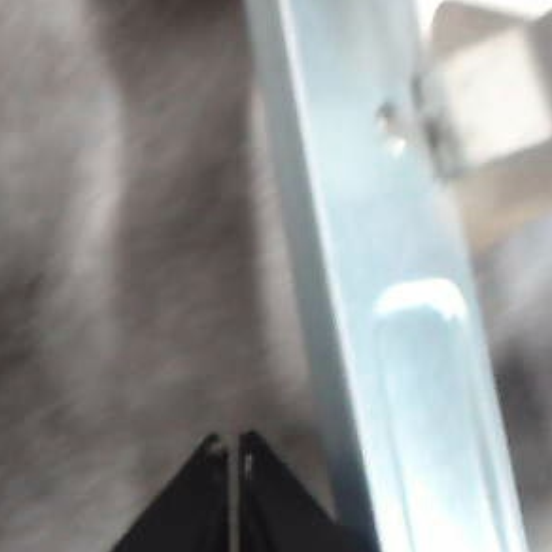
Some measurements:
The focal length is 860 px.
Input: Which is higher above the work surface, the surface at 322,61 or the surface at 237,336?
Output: The surface at 322,61
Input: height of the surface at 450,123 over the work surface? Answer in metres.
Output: Roughly 0.037 metres
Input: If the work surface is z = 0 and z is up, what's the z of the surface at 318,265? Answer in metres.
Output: Roughly 0.046 metres
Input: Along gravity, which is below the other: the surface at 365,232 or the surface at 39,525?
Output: The surface at 39,525
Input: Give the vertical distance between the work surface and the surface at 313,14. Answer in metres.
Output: Roughly 0.043 metres
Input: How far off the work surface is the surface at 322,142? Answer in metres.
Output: Roughly 0.046 metres
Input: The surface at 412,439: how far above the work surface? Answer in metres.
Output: Roughly 0.049 metres
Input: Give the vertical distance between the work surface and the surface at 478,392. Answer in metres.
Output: Roughly 0.046 metres
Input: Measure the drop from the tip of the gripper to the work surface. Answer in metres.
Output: Roughly 0.017 metres
